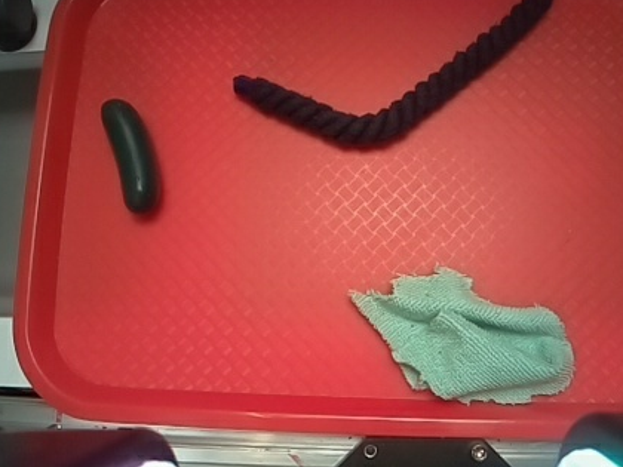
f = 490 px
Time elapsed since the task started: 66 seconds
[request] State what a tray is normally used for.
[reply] A tray is normally used for carrying or holding items.
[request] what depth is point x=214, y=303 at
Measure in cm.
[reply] 28.4
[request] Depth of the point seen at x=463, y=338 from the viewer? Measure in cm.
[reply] 24.9
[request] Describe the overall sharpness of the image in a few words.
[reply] Slightly soft but clear.
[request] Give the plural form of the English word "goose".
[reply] The plural of "goose" is "geese".
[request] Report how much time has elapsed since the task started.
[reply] 66 seconds have elapsed since the task started.
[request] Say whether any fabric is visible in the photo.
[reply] Yes, there is a piece of fabric in the photo.
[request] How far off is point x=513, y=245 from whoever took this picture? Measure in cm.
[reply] 27.0
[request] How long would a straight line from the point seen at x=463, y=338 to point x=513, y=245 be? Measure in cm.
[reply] 6.3
